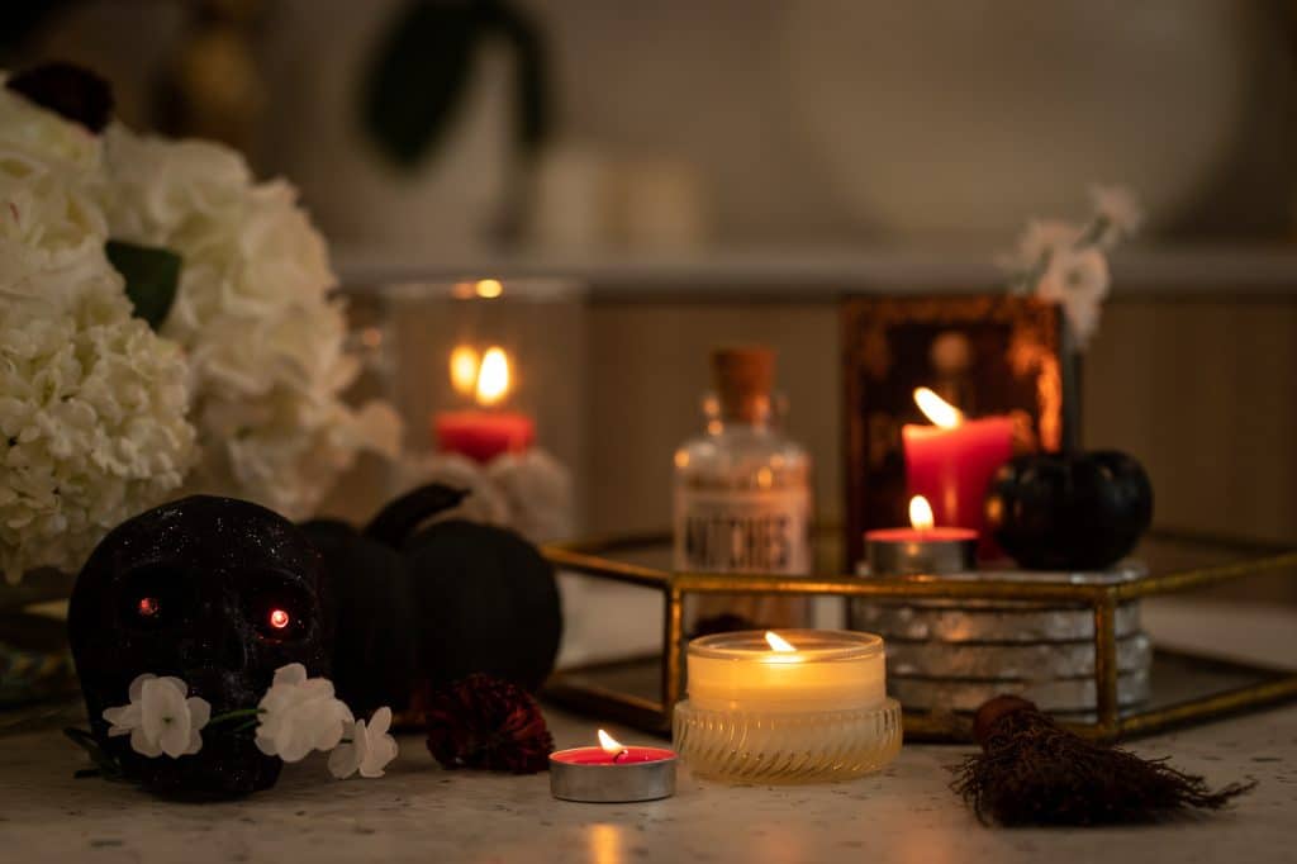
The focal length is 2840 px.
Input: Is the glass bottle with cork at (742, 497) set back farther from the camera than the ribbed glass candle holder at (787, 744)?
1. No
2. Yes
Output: 2
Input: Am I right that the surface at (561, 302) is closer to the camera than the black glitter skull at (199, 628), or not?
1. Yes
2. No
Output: 2
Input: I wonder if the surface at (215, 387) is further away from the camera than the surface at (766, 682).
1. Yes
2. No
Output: 1
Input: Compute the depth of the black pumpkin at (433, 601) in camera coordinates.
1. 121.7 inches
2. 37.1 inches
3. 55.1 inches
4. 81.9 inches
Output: 2
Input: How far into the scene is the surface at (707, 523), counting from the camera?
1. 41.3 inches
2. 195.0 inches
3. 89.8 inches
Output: 1
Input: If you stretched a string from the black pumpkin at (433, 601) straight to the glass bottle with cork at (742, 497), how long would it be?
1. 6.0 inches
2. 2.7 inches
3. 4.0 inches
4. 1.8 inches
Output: 1
